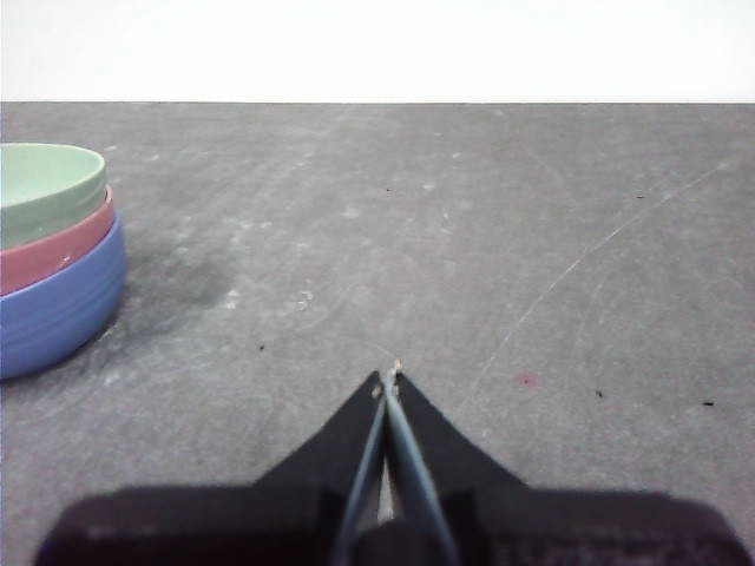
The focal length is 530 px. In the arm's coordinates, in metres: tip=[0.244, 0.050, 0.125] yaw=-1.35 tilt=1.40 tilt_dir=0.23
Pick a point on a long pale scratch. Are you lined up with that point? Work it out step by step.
Long pale scratch: at (590, 251)
Where the gripper would land, going straight down: below the image
Gap right in the image ≈ 0.150 m
Gap up in the image ≈ 0.251 m
Image right, in the arm's axes = (cos(yaw), sin(yaw)) = (cos(-1.35), sin(-1.35)) = (0.219, -0.976)
Image up, in the arm's axes = (-sin(yaw), cos(yaw)) = (0.976, 0.219)
Move = gap right × image right + gap up × image up = 0.150 × (0.219, -0.976) + 0.251 × (0.976, 0.219) = (0.278, -0.091) m
Goal = tip + move = (0.244, 0.050) + (0.278, -0.091) = (0.522, -0.041) m
Length of the move = √(0.278² + (-0.091)²) = 0.293 m
Lined up (within 0.02 m)? 0.293 ≥ 0.02, so no
